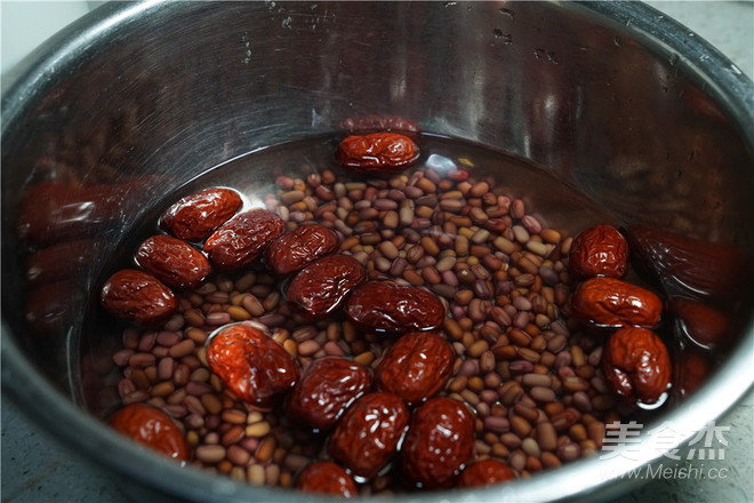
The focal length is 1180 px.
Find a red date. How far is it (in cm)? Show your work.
Pixel: (394, 308)
Edge pixels: (346, 303), (444, 312)
Apparent size = √((444 − 346)² + (312 − 303)²) = 98 px
True size ≈ 3.5 cm
Depth = focal length × true size ÷ apparent size = 1180 × 3.5 ÷ 98 = 42.1 cm
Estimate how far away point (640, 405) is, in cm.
40.2
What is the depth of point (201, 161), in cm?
49.4
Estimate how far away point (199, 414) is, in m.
0.40
